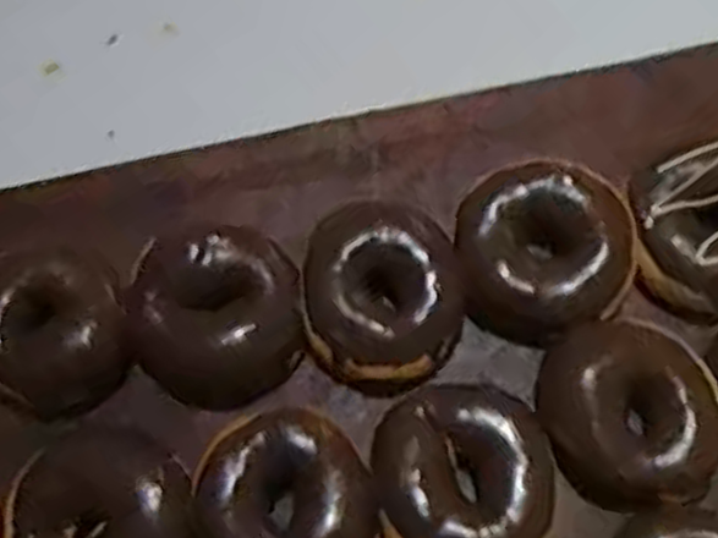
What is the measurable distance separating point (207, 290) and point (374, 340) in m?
0.097

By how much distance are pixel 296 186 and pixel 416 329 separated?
0.132m

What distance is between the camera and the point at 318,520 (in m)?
0.472

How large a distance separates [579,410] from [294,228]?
0.201 m

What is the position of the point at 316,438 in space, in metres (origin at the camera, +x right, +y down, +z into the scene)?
(-0.022, 0.087, 0.482)

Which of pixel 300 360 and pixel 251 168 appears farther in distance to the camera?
pixel 251 168

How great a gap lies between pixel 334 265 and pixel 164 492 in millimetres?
148

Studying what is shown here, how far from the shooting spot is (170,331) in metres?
0.513

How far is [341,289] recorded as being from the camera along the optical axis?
1.648 feet

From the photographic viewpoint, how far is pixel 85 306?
50.8cm

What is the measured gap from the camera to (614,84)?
573mm

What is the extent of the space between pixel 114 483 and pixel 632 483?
0.264 metres

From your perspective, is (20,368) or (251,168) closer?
(20,368)

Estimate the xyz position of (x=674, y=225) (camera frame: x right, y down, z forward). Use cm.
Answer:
(16.9, -2.3, 50.9)

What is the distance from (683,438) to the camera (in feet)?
1.552

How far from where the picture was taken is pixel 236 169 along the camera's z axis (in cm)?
58.6

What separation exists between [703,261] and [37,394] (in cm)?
36.8

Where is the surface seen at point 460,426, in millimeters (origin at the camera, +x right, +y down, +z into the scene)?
(52, 81, 486)

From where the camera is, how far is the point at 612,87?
57.0cm

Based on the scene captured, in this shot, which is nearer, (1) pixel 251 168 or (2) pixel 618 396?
(2) pixel 618 396

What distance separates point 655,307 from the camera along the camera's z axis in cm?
50.7
